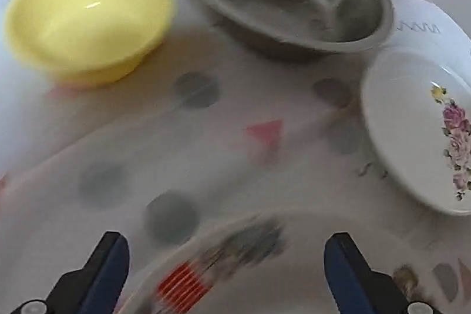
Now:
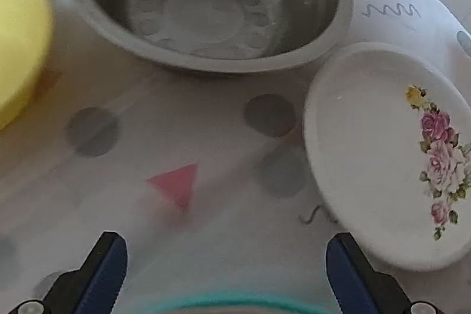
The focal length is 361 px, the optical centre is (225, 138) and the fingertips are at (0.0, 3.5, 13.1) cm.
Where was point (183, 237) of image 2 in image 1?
[269, 175]
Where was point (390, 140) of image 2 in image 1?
[420, 121]
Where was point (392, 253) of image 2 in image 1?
[428, 199]
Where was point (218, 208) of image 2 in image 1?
[296, 157]
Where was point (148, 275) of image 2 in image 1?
[243, 201]
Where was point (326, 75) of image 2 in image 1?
[374, 67]
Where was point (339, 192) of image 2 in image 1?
[389, 151]
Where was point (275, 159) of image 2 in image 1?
[337, 126]
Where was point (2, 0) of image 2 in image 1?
out of view
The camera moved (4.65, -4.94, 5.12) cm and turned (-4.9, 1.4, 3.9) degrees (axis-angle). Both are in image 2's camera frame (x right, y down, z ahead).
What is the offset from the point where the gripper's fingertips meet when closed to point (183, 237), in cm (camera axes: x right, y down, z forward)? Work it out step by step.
Match in image 1: (269, 175)
Lens distortion: small
Corrected for the turn = (269, 175) rotated by (4.9, -1.4, -3.9) degrees = (261, 141)
Disparity in y = 141 − 237 = -96 px
Pixels from centre = 141 − 138 = 3 px
Depth = (focal length × move down − pixels from centre × move ahead) / disparity = (361 × (-4.94) − 3 × 5.12) / (-96) = (-1783.34 − 15.36) / (-96) = -1798.7 / (-96) = 18.7 cm
Right of the camera = (x − centre x) × depth / focal length = (183 − 225) × 18.7 / 361 = -2.2 cm
Down from the camera = (y − centre y) × depth / focal length = (237 − 138) × 18.7 / 361 = 5.1 cm
From the fingertips = (right, down, depth) − fingertips = (-2.2, 5.1, 18.7) − (0.0, 3.5, 13.1) = (-2.2, 1.6, 5.6) cm
Between the fingers? no
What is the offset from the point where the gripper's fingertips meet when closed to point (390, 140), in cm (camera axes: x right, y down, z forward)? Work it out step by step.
Match in image 1: (420, 121)
Lens distortion: significant, but it mostly cancels in the depth
Corrected for the turn = (420, 121) rotated by (4.9, -1.4, -3.9) degrees = (408, 77)
Disparity in y = 77 − 140 = -63 px
Pixels from centre = 77 − 138 = -61 px
Depth = (focal length × move down − pixels from centre × move ahead) / disparity = (361 × (-4.94) − (-61) × 5.12) / (-63) = (-1783.34 − (-312.32)) / (-63) = -1471.02 / (-63) = 23.3 cm
Right of the camera ≈ 11.5 cm
Down from the camera ≈ 0.1 cm
From the fingertips = (right, down, depth) − fingertips = (11.5, 0.1, 23.3) − (0.0, 3.5, 13.1) = (11.5, -3.4, 10.2) cm
Between the fingers? no
